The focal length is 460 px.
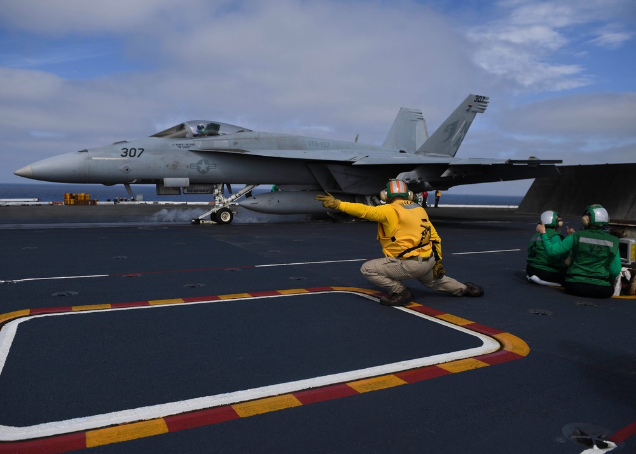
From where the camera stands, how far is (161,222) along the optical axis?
1566 centimetres

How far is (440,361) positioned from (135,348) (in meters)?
2.28

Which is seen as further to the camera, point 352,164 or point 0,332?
point 352,164

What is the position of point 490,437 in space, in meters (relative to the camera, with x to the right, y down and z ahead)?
(0.88, 1.07, 2.34)

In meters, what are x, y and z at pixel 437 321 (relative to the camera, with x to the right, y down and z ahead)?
(1.15, 0.91, 4.40)

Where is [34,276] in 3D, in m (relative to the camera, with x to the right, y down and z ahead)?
(-3.73, 0.66, 6.00)

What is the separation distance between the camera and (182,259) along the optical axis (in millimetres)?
7824

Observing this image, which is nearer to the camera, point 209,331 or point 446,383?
point 446,383

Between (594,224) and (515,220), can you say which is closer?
(594,224)

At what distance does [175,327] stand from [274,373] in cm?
135

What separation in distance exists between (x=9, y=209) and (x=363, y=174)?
15.8 meters

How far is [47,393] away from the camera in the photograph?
2660mm

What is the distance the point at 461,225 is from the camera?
16.8 m

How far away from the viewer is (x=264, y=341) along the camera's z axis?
12.1 feet

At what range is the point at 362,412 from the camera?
2.56m

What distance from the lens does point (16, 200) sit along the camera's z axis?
27062mm

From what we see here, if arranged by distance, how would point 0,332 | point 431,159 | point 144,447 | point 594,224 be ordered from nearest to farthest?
point 144,447, point 0,332, point 594,224, point 431,159

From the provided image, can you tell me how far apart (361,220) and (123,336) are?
49.0 feet

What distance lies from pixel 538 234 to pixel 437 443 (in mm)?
4666

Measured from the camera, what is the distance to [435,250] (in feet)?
16.7

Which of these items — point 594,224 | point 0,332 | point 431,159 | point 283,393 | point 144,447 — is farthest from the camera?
point 431,159

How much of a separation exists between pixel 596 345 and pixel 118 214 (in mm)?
19318

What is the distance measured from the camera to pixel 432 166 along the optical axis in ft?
51.6
